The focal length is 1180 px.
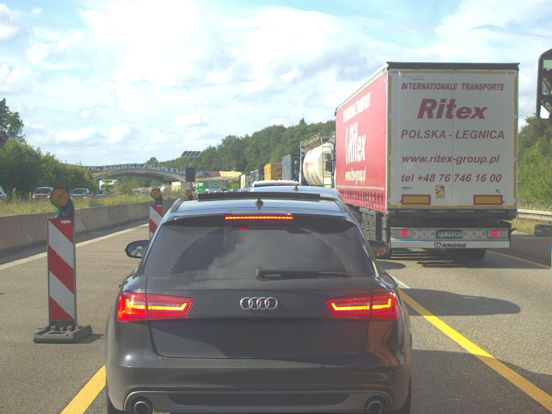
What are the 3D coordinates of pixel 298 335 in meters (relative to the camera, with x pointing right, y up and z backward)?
(0.12, -0.69, -6.43)

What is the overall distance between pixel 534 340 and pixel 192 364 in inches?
250

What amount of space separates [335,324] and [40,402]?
3.11m

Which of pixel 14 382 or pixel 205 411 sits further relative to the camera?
pixel 14 382

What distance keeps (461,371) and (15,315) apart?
622 centimetres

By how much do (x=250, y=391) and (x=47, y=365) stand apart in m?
4.26

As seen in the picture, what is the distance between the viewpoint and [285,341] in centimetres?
636

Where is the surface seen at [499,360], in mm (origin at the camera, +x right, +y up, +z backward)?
(2001, -1367, -10577)

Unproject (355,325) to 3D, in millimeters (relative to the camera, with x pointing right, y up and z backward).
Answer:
(430, -638, -6422)

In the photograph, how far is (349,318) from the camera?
6469mm

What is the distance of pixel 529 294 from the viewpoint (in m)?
17.2

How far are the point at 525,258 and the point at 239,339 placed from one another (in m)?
20.4

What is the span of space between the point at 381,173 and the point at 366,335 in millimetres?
19342

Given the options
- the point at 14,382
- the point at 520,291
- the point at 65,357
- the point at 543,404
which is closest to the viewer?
the point at 543,404

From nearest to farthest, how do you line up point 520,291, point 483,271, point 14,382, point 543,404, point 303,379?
point 303,379 → point 543,404 → point 14,382 → point 520,291 → point 483,271

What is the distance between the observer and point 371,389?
642 centimetres

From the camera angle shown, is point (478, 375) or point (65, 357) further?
point (65, 357)

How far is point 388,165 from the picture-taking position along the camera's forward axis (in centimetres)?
2414

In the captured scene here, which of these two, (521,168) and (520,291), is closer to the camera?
(520,291)

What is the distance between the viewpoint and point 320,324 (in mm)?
6396

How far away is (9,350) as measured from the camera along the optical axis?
11.0m

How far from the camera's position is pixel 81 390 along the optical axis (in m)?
8.84

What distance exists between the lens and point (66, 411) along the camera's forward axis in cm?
812
